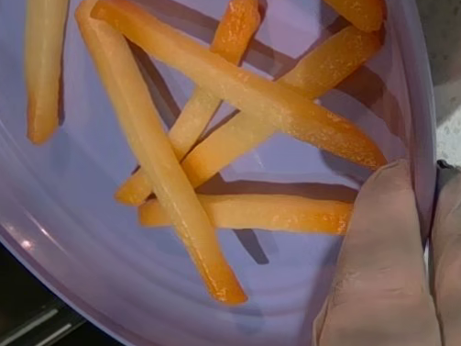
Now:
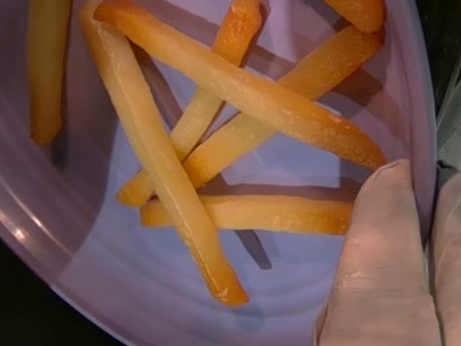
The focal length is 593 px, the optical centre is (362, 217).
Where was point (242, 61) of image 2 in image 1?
moved
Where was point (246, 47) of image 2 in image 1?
moved
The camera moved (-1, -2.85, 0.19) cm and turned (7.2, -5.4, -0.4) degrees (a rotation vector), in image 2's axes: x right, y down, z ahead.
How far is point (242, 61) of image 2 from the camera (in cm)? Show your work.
Match in image 1: it moved, so can't triangulate
Depth by eye ≈ 14.6 cm
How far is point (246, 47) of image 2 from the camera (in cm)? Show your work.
Match in image 1: it moved, so can't triangulate
Depth by eye ≈ 14.1 cm
